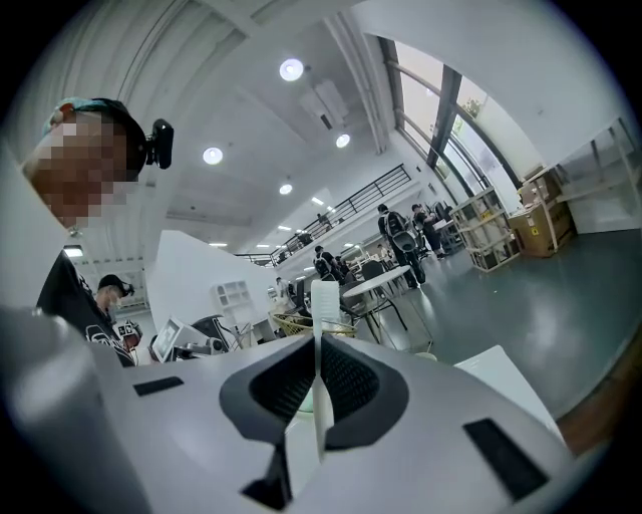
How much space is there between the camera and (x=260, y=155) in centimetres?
441.2

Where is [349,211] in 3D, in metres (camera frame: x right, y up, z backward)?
(1.241, 2.111, -6.462)

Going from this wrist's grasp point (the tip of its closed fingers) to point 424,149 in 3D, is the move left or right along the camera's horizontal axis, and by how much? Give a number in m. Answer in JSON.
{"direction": "right", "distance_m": 3.219}

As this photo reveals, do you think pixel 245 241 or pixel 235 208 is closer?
pixel 235 208

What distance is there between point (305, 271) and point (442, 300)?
682.8 centimetres

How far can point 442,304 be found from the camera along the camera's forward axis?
1405 mm

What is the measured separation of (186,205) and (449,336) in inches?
303.20

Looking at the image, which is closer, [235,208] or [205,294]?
[205,294]

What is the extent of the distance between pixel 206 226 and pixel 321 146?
6226 millimetres

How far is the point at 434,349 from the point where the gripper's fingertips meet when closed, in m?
1.277

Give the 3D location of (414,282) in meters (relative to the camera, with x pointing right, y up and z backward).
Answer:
(1.735, -0.437, -2.547)

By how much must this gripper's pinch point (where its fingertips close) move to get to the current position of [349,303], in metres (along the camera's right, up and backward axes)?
(0.310, -0.428, -1.479)

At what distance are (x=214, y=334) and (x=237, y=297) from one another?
1.817 m

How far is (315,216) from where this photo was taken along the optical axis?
738.9 centimetres

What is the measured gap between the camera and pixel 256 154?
4.297 metres

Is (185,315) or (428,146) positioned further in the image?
(428,146)

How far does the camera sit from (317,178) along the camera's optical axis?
642.2 cm

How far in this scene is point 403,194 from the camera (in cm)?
505.0

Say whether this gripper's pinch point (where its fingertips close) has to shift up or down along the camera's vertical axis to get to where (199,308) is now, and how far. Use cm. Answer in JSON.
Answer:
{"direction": "down", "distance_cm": 99.5}

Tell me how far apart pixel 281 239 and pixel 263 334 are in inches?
223.22

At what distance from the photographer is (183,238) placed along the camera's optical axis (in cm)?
300.5

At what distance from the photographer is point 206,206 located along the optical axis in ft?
16.995

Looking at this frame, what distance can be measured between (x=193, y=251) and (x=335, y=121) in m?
5.538

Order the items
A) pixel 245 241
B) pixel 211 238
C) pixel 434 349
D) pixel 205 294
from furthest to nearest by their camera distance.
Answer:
pixel 245 241 > pixel 211 238 > pixel 205 294 > pixel 434 349

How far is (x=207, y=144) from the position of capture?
3.132 meters

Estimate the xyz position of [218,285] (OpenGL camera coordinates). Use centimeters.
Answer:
(-257.2, -66.0, -332.8)

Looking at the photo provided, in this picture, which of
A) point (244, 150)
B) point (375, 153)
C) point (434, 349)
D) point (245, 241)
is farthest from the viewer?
point (245, 241)
